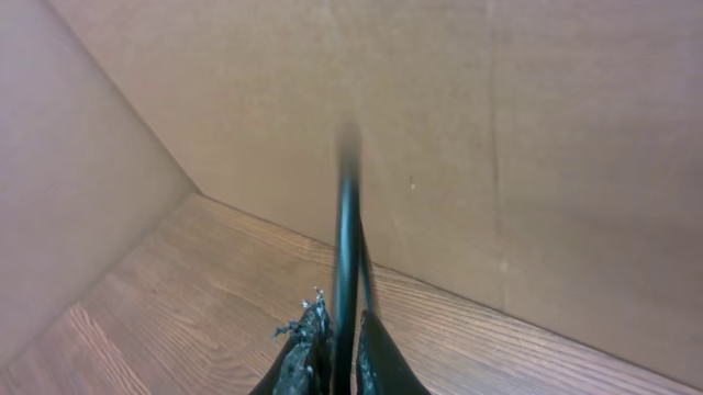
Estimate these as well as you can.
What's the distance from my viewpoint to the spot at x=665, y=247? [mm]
284
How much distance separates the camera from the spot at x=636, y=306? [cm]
34.9
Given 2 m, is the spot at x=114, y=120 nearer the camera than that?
Yes.
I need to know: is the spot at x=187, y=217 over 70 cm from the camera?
Yes.
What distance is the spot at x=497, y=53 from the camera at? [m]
0.252
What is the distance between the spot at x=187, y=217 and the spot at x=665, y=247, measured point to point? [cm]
95.3
